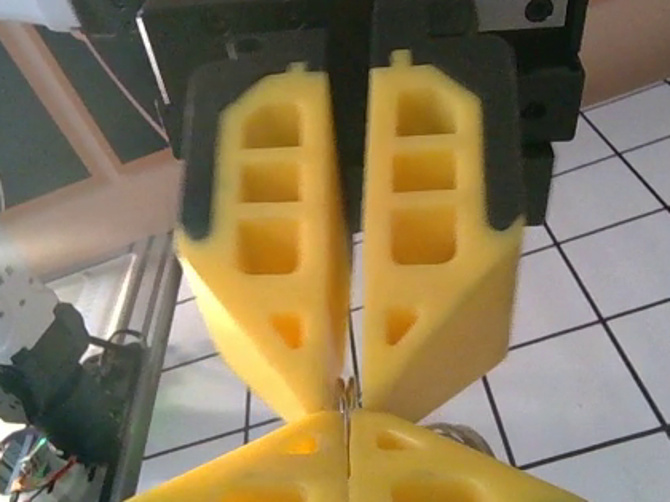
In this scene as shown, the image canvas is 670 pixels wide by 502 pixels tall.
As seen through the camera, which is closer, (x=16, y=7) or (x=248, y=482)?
(x=248, y=482)

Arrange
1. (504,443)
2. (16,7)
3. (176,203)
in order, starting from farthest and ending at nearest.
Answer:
(176,203) → (504,443) → (16,7)

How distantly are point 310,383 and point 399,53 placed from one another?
0.063 meters

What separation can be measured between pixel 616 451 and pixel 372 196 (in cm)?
37.9

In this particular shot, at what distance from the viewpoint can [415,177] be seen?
10.9 centimetres

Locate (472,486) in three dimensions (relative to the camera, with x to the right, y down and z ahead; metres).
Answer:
(0.015, 0.026, 0.071)

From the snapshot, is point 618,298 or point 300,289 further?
point 618,298

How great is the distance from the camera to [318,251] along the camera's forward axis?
0.102 m

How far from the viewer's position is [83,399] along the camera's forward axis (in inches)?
21.65

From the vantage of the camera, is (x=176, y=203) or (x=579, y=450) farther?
(x=176, y=203)

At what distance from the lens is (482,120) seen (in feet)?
0.355

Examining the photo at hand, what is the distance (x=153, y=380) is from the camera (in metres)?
0.627

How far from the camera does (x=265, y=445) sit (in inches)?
3.17

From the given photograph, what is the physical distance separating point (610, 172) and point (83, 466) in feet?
1.840

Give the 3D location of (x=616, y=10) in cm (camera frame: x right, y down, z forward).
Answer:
(32.5, -27.8, 70.9)

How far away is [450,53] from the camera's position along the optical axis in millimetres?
116

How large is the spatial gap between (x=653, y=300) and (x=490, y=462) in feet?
1.547

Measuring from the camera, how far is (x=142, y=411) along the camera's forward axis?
23.37 inches

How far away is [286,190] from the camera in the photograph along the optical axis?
112 millimetres

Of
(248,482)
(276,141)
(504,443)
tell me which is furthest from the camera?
(504,443)

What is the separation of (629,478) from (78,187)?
2.249 ft

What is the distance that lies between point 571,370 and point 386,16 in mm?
406

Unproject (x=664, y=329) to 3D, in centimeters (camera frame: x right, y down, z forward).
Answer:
(24.3, 5.7, 46.5)
